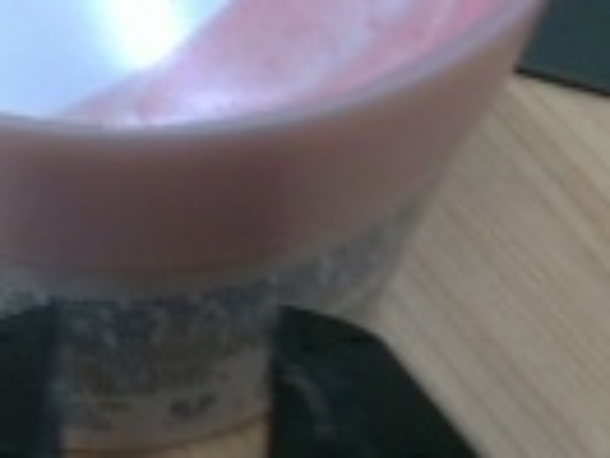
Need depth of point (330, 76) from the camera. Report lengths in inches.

3.5 inches

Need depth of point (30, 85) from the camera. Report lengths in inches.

3.3 inches

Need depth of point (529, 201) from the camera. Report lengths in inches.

7.0 inches

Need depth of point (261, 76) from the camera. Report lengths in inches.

3.5 inches

